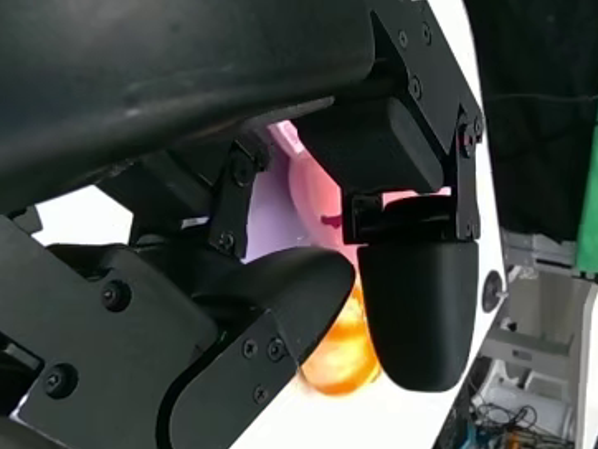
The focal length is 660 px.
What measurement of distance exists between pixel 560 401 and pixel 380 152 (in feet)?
9.47

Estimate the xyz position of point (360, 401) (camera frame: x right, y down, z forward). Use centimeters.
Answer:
(5.7, 16.3, 59.3)

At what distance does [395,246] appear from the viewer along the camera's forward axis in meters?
0.13

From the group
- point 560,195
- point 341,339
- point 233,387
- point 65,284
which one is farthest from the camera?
point 560,195

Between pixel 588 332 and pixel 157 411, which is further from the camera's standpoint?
pixel 588 332

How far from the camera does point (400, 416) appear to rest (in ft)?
2.18

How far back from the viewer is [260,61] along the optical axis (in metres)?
0.07

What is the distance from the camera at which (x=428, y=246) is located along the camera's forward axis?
0.13m

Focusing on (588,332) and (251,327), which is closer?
(251,327)

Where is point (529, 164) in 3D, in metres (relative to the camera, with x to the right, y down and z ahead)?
(0.373, -0.099, 1.030)

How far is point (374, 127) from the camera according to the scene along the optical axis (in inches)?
4.61

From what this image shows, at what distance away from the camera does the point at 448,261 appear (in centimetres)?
13.4

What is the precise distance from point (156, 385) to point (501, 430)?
281.2 cm

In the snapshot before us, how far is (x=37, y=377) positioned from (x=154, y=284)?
0.02 metres

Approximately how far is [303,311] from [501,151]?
98.6 centimetres

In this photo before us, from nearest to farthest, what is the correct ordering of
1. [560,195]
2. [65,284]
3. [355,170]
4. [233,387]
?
[65,284], [233,387], [355,170], [560,195]

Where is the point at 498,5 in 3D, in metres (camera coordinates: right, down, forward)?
(0.281, -0.310, 0.908)

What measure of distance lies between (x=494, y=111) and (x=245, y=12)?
99.2 cm

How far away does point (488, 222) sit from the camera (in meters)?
0.78

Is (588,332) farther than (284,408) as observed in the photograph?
Yes

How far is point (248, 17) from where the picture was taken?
0.07 m

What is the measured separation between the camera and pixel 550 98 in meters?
0.95
